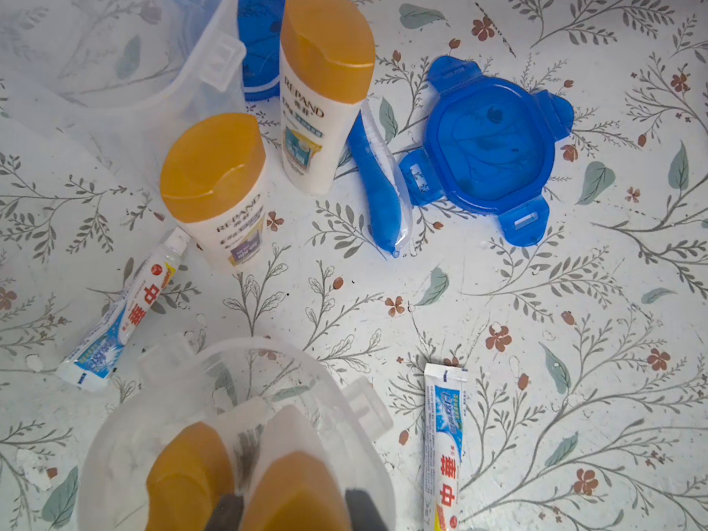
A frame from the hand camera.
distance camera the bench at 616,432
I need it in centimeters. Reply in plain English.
The camera sees the bench at 616,432 at a depth of 25.8 cm.
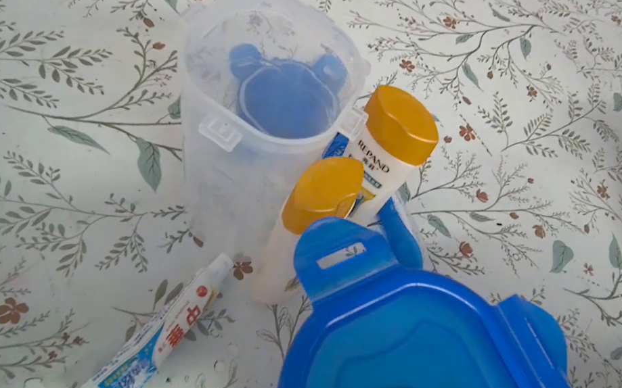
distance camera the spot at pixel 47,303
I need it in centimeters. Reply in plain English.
The camera sees the spot at pixel 47,303 at a depth of 26.1 cm.
